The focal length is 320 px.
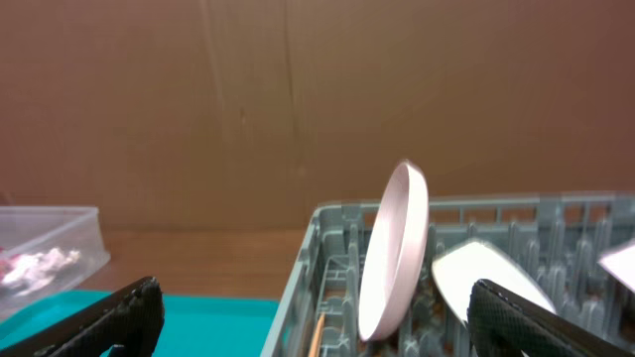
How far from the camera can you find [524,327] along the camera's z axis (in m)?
0.07

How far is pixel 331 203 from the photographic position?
2.096 feet

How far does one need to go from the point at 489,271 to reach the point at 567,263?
0.21 meters

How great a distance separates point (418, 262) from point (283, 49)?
44.9 centimetres

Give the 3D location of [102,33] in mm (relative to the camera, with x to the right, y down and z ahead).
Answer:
(-406, -276, 612)

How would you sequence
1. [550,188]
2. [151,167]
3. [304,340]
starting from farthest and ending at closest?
[151,167] → [550,188] → [304,340]

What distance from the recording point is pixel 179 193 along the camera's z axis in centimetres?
69.2

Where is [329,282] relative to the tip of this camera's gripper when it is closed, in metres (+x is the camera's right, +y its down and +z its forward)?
(0.022, 0.115, 0.366)

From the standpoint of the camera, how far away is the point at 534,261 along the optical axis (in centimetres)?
36.9

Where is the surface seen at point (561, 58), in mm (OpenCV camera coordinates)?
(390, -189, 504)

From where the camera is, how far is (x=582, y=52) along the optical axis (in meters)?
0.50

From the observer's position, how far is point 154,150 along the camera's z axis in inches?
26.38

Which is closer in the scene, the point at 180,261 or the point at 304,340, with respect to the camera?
the point at 304,340

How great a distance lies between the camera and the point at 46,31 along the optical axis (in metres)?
0.63

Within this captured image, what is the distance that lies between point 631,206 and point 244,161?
606 millimetres

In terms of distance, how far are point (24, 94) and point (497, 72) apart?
93.4cm

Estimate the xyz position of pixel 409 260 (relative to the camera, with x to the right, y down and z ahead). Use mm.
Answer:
(75, 66, 254)

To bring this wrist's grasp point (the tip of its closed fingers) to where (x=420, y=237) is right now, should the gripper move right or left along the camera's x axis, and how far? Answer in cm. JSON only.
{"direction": "right", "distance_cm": 8.5}

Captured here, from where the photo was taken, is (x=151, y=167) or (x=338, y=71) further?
(x=151, y=167)

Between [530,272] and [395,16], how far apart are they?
0.42 m

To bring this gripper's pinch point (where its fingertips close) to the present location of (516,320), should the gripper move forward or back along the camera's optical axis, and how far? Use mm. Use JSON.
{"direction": "back", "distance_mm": 21}

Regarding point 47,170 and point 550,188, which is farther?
point 47,170

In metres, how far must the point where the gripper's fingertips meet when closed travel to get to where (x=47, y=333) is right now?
0.06

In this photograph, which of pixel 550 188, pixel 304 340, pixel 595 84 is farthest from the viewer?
pixel 550 188

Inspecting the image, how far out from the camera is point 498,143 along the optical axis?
1.825 feet

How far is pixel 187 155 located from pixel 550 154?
0.68 metres

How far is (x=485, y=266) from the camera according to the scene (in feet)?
0.97
